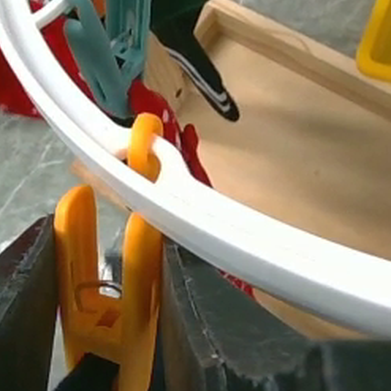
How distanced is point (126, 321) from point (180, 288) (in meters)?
0.045

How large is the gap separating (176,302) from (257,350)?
0.023 meters

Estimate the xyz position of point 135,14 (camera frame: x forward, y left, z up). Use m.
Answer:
(0.195, 0.019, 0.058)

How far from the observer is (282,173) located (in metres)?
0.609

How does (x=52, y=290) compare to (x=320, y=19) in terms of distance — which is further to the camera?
(x=320, y=19)

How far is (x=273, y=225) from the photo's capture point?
0.117m

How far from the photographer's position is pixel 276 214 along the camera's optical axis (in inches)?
23.49

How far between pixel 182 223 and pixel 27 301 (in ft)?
0.113

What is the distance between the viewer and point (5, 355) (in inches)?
3.32

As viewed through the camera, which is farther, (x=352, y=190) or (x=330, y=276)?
(x=352, y=190)

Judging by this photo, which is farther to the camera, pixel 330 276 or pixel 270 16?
pixel 270 16

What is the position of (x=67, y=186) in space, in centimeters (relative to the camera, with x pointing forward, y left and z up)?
(64.3, 13.5, 1.0)

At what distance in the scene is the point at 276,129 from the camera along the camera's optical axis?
625 millimetres

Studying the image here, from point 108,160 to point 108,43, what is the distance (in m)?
0.068

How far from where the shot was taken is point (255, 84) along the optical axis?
644 millimetres

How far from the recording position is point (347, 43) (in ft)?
2.129

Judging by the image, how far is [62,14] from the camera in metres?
0.161
